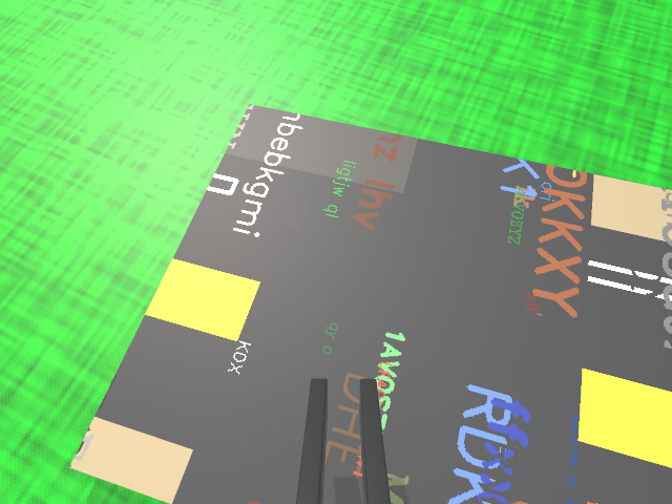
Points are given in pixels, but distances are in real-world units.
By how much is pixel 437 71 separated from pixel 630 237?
11.5 centimetres

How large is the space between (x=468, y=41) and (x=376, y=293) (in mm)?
149

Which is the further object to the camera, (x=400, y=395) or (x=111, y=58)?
(x=111, y=58)

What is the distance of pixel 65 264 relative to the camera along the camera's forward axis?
0.599ft

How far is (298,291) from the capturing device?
163 millimetres

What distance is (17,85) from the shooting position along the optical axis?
228 mm

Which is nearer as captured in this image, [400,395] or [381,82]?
[400,395]

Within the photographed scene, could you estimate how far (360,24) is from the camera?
0.239 meters

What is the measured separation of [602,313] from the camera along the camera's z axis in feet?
0.511

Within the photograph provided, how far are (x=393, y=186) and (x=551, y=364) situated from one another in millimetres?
86

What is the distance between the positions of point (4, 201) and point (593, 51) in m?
0.283

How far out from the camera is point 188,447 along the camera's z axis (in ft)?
0.464

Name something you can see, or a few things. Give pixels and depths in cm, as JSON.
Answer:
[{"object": "book", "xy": [415, 298], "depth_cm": 16.1}]

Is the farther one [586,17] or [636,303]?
[586,17]

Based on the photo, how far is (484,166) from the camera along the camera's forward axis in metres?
0.184

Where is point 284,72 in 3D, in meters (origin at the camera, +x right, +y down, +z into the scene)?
(-0.026, -0.089, 0.225)

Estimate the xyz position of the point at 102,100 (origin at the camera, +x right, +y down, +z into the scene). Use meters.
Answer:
(-0.114, -0.074, 0.221)

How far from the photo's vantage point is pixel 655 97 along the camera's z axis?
21.0 centimetres
